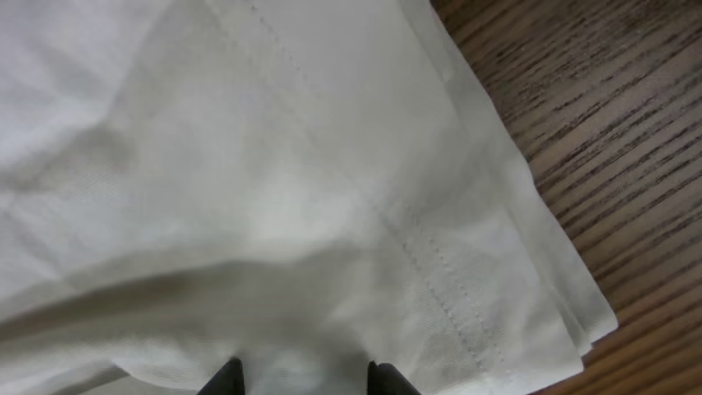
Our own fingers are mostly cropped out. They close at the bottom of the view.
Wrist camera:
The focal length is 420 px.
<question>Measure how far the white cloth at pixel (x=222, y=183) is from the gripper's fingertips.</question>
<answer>51 millimeters</answer>
